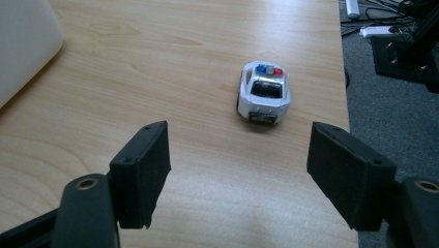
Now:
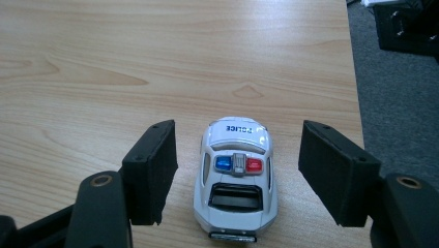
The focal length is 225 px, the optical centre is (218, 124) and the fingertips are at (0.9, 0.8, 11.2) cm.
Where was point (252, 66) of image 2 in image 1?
[271, 40]
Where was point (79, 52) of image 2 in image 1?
[152, 23]
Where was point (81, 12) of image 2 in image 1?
[152, 1]
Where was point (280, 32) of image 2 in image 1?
[290, 23]
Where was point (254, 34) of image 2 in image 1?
[272, 23]
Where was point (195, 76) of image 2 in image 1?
[233, 43]
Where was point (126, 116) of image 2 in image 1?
[188, 61]
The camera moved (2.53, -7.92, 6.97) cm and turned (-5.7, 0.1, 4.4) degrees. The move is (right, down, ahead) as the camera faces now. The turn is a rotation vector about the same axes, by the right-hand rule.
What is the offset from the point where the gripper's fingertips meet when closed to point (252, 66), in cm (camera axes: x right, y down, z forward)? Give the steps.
Same point in image 1: (271, 40)
Lens distortion: small
Without the rotation = (271, 40) rotated by (5.7, -0.1, -4.4) degrees = (265, 9)
Disparity in y = 9 − 66 = -57 px
Pixels from centre = 9 − 124 = -115 px
Depth = (focal length × move down − pixels from centre × move ahead) ÷ disparity = (225 × (-7.92) − (-115) × 6.97) ÷ (-57) = (-1782 − (-801.55)) ÷ (-57) = -980.45 ÷ (-57) = 17.2 cm
Right of the camera = (x − centre x) × depth ÷ focal length = (252 − 218) × 17.2 ÷ 225 = 2.6 cm
Down from the camera = (y − centre y) × depth ÷ focal length = (66 − 124) × 17.2 ÷ 225 = -4.4 cm
From the fingertips = (right, down, depth) − fingertips = (2.6, -4.4, 17.2) − (0.9, 0.8, 11.2) = (1.7, -5.2, 6.0) cm
Is that point where the fingertips would close? no
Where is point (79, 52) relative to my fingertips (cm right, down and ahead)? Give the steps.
Same point in image 1: (152, 23)
Lens distortion: small
Without the rotation = (152, 23) rotated by (5.7, -0.1, -4.4) degrees = (139, 1)
Disparity in x = 139 − 79 = 60 px
Pixels from centre = 139 − 218 = -79 px
Depth = (focal length × move right − pixels from centre × move ahead) ÷ disparity = (225 × 2.53 − (-79) × 6.97) ÷ 60 = (569.25 − (-550.63)) ÷ 60 = 1119.88 ÷ 60 = 18.7 cm
Right of the camera ≈ -11.7 cm
Down from the camera ≈ -6.1 cm
From the fingertips = (right, down, depth) − fingertips = (-11.7, -6.1, 18.7) − (0.9, 0.8, 11.2) = (-12.6, -6.9, 7.5) cm
Is that point where the fingertips would close? no
